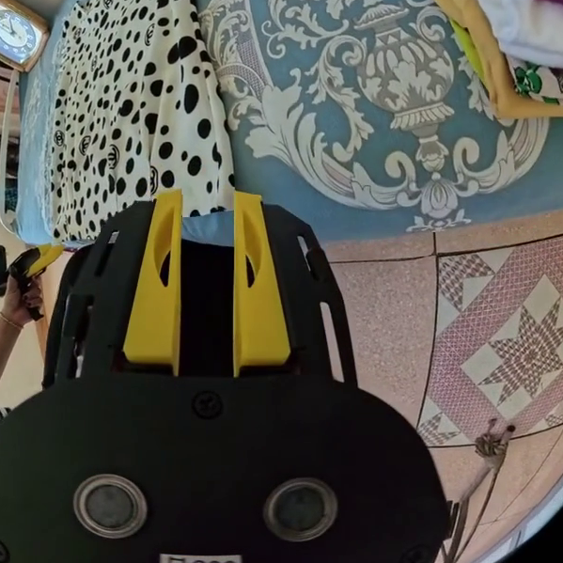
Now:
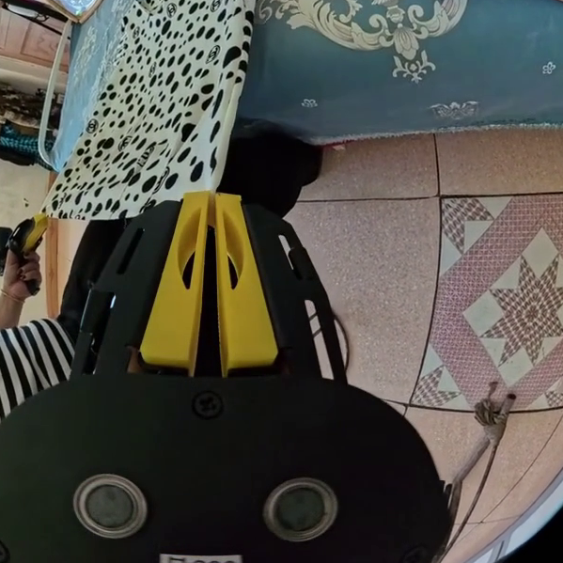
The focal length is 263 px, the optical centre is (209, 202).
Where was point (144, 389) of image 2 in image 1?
on the gripper
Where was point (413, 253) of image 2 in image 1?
[408, 315]
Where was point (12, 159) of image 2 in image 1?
out of view
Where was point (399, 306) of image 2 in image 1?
[395, 366]
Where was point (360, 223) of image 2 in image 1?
[349, 286]
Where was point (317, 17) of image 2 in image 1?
[294, 141]
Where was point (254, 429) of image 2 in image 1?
on the gripper
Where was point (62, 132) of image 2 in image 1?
[20, 200]
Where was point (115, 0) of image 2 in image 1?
[54, 49]
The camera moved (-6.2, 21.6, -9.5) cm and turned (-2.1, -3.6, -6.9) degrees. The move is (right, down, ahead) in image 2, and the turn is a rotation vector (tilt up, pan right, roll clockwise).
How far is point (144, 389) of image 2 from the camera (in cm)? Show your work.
Same point in image 1: it moves with the camera, so can't triangulate
Depth: about 4.7 cm
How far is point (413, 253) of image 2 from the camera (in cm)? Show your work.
Same point in image 1: (408, 315)
Lens distortion: too large to triangulate
Depth: about 65.9 cm
